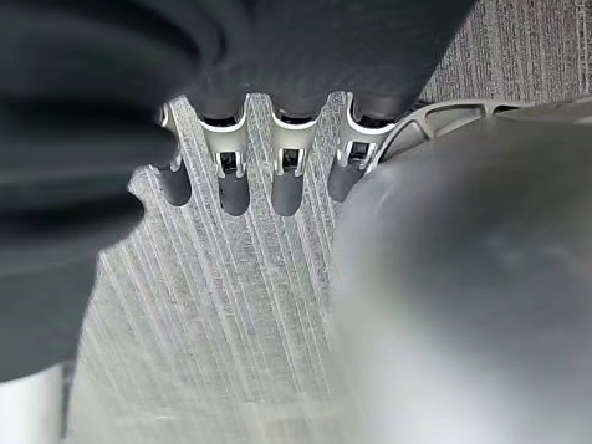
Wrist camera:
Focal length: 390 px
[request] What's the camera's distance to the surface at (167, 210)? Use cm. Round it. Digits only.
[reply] 75
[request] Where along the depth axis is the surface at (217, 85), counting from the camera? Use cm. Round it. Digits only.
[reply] 8
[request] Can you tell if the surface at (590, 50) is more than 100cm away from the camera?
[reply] No.
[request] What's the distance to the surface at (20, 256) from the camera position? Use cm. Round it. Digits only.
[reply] 5
